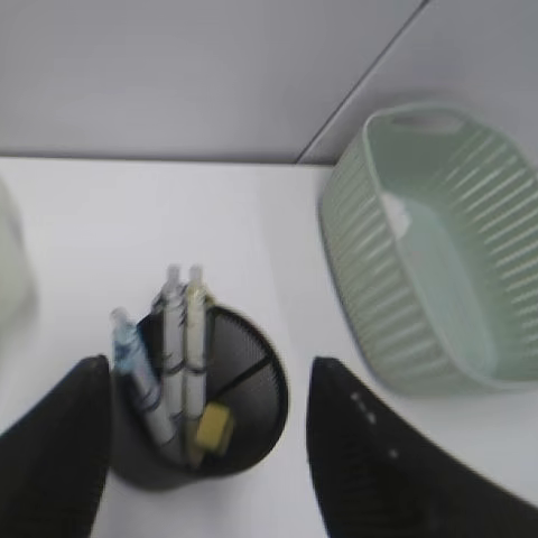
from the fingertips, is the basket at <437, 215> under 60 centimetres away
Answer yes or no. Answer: yes
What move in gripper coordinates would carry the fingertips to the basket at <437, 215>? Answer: 20.7 centimetres to the right; 7.4 centimetres down; 36.9 centimetres forward
